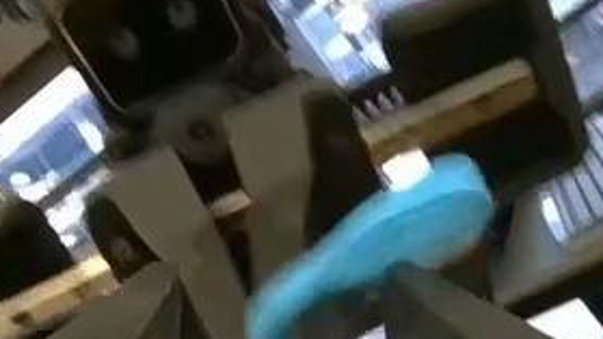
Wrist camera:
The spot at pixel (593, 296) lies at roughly 85.5 centimetres from the camera.
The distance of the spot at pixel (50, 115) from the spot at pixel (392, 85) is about 334.3 centimetres.
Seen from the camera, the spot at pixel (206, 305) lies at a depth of 15.0 centimetres.
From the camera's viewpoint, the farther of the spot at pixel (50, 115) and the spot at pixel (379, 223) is the spot at pixel (50, 115).
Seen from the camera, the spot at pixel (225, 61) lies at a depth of 20.2 centimetres.
